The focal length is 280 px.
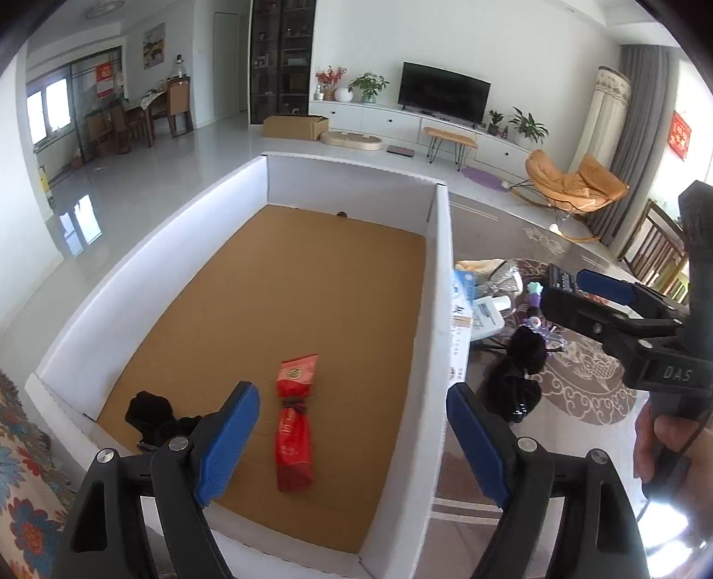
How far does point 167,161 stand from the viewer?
2.323 meters

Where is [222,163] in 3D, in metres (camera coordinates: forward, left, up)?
(2.157, 1.187, 1.152)

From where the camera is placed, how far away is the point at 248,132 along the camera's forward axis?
290.7 centimetres

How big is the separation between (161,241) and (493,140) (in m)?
2.903

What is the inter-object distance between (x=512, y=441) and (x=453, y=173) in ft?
8.586

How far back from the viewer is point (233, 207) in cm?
37.9

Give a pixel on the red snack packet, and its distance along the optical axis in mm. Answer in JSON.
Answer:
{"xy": [294, 434], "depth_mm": 188}

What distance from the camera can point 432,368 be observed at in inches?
6.47

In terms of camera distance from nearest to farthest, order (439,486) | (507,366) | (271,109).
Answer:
(439,486) → (507,366) → (271,109)

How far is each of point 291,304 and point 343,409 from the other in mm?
140

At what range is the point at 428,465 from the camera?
0.121 metres

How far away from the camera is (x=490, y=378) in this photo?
26.9 cm

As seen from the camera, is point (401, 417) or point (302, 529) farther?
point (401, 417)

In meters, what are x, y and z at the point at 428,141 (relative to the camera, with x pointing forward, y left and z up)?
(2.498, -0.723, 1.490)

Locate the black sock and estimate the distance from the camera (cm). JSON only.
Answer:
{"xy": [148, 417], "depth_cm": 16.7}

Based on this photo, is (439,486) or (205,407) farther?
(205,407)

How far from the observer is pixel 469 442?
0.082 m

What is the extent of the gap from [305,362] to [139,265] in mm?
213

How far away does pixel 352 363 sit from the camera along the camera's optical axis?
273mm

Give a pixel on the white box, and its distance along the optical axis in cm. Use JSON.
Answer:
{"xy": [442, 286], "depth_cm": 22.1}
